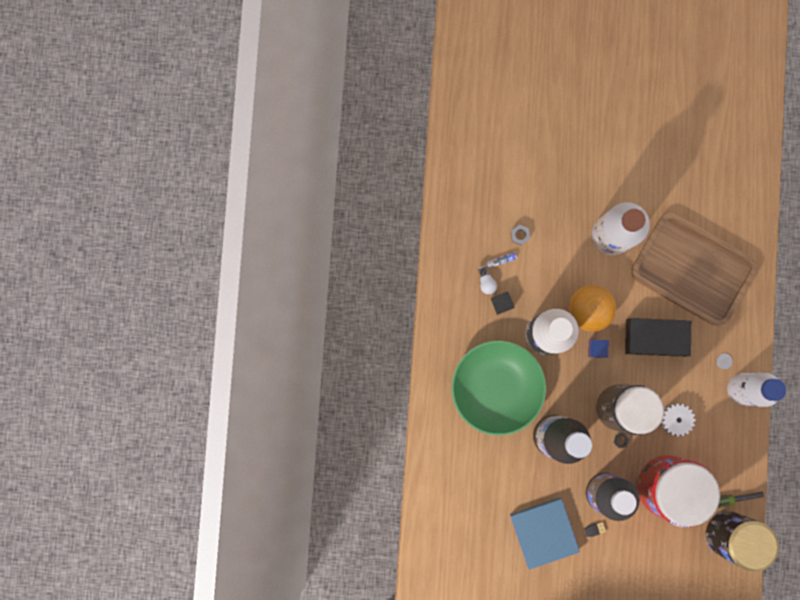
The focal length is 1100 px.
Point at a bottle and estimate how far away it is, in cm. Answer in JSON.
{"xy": [612, 496], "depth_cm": 146.3}
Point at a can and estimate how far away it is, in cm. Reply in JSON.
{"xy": [742, 540], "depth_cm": 145.4}
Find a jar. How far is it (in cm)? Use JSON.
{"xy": [678, 490], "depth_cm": 146.1}
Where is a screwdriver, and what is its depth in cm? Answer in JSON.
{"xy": [733, 499], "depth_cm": 156.3}
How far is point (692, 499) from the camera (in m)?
1.460
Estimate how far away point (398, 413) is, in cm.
245.8
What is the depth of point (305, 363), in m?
2.031
